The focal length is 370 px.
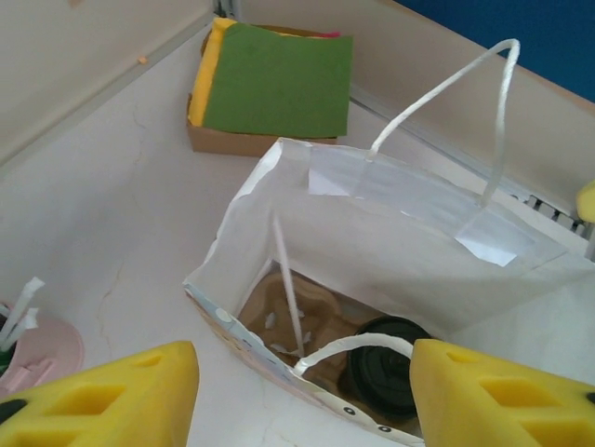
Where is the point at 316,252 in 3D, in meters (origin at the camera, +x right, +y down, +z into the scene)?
(0.018, 0.030, 0.366)

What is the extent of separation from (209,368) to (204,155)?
0.955 ft

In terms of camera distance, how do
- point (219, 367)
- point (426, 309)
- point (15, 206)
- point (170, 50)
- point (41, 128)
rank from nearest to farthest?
point (426, 309) < point (219, 367) < point (15, 206) < point (41, 128) < point (170, 50)

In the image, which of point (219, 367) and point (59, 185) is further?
point (59, 185)

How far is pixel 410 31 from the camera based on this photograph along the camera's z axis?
530 mm

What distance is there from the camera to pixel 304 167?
0.247 m

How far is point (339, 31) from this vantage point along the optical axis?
599mm

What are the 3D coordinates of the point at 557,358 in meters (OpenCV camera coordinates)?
(0.154, 0.080, 0.214)

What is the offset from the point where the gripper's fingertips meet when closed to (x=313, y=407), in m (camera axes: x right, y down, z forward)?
(0.016, 0.168, 0.307)

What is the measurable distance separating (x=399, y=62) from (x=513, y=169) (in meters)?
0.250

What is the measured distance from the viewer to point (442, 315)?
1.167 feet

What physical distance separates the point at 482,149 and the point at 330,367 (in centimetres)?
43.2

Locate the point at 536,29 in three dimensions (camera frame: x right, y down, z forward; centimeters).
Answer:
(28.8, -23.3, 43.6)

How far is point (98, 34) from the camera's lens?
537 millimetres

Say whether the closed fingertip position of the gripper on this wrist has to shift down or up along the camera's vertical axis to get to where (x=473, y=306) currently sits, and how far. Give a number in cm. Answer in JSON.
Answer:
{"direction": "down", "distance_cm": 3.6}

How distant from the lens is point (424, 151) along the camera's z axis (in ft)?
1.839

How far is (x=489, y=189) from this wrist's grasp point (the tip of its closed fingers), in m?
0.173

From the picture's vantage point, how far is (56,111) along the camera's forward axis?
1.784 ft

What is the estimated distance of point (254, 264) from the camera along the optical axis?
36.0cm

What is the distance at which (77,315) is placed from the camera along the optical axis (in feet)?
1.398

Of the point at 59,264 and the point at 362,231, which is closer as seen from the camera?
the point at 362,231

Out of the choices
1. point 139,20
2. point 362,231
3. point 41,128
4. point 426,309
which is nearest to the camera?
point 362,231

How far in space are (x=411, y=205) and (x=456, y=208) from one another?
1.16 inches

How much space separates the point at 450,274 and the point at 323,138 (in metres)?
0.264

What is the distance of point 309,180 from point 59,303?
0.363 m

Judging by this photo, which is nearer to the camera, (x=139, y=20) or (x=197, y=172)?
(x=197, y=172)

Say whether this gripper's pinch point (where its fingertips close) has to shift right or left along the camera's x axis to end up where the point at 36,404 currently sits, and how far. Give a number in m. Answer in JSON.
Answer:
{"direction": "left", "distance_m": 0.047}
